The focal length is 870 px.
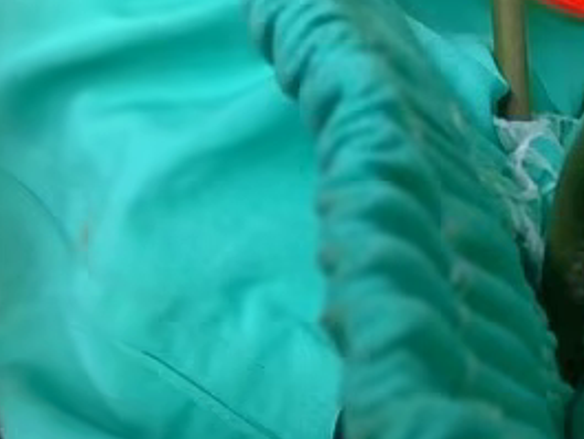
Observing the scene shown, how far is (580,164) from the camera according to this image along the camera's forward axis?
67mm

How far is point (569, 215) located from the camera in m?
0.070

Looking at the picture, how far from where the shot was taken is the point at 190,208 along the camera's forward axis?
14.3 centimetres

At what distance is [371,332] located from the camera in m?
0.072

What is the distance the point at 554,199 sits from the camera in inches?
2.82

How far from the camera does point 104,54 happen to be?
0.515ft
